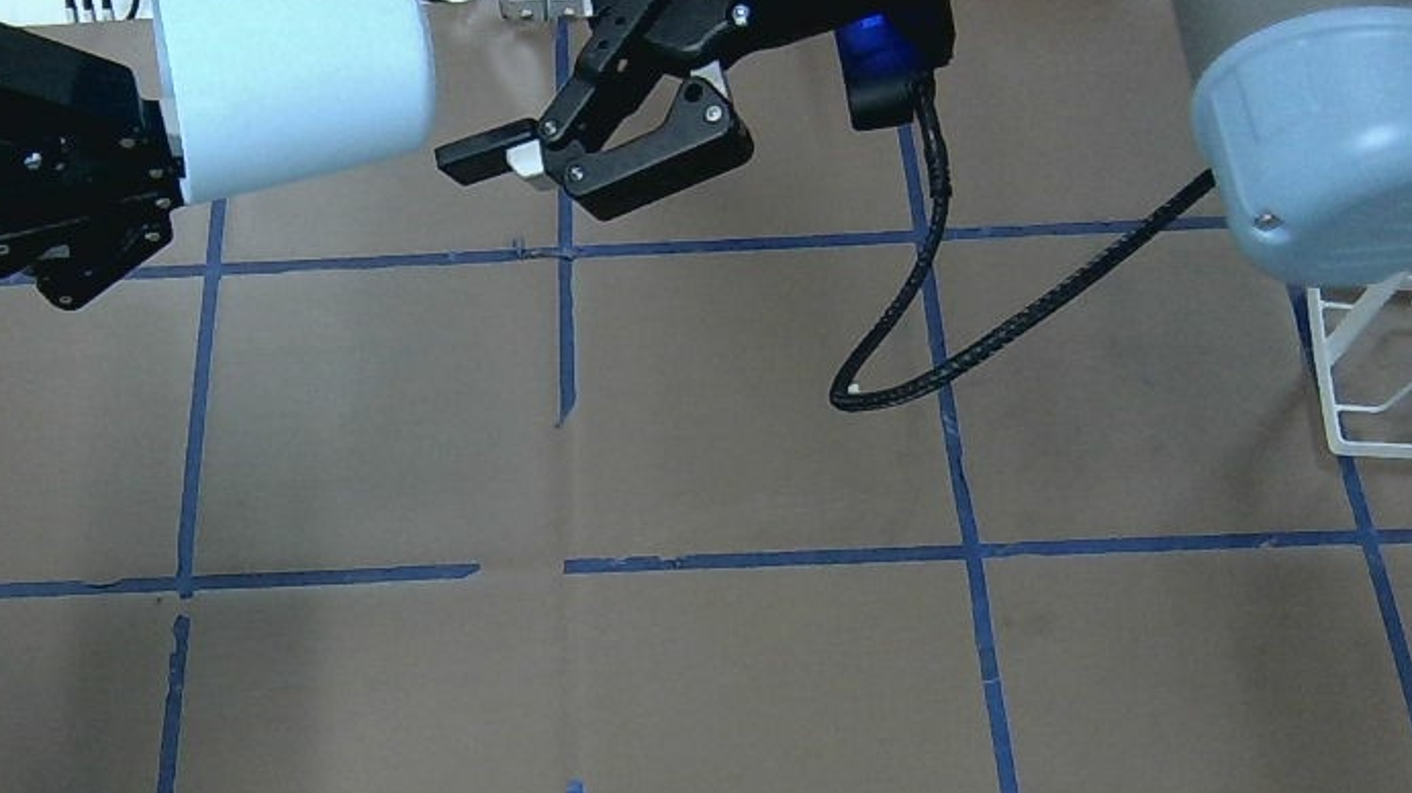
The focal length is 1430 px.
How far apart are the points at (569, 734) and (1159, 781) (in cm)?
33.6
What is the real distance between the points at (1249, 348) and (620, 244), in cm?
41.6
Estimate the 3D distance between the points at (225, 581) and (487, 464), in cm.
18.1
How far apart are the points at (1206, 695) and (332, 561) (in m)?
0.528
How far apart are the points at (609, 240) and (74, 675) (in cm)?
45.8
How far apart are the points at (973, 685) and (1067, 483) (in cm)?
15.3
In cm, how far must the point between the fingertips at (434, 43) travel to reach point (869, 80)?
15.4
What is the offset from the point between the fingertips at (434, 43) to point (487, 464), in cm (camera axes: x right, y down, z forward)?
0.4, 11.2, 41.2
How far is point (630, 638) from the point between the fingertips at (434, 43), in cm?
43.3
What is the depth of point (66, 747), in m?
0.854
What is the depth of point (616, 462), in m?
0.909
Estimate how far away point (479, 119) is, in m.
1.036
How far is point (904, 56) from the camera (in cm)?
50.2
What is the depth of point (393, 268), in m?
0.985
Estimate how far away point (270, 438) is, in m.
0.939
